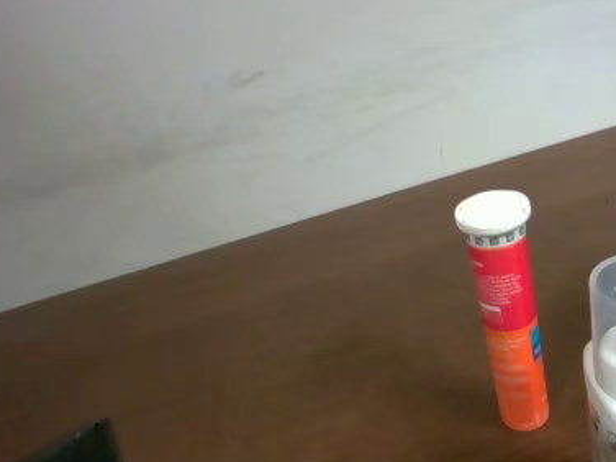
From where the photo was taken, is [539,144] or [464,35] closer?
[464,35]

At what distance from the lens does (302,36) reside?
0.560m

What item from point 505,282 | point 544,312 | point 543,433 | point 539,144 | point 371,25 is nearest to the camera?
point 505,282

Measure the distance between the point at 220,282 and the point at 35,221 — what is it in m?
0.226

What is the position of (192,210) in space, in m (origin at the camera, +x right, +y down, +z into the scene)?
(-0.129, -0.023, 0.633)

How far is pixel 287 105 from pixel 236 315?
23.3cm

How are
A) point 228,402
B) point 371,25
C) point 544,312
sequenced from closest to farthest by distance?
point 544,312, point 228,402, point 371,25

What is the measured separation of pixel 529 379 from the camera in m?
0.267

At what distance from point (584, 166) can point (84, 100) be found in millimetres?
524

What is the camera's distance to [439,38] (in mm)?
562

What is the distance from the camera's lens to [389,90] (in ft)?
1.914

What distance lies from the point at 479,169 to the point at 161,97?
0.359 meters

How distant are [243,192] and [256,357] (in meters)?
0.242

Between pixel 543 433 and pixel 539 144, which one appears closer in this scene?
pixel 543 433

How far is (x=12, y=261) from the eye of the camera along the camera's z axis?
0.649 metres

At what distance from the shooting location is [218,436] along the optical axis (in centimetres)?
36.8

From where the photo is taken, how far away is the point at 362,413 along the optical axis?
13.33 inches

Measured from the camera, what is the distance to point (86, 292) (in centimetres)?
66.0

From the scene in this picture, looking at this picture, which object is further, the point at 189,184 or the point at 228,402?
the point at 189,184

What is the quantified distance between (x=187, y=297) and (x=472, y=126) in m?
0.367

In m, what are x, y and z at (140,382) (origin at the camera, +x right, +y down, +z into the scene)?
(-0.137, 0.126, 0.456)

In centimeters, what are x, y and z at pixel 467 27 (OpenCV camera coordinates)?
(17.1, -21.8, 55.8)

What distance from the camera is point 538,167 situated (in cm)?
56.9
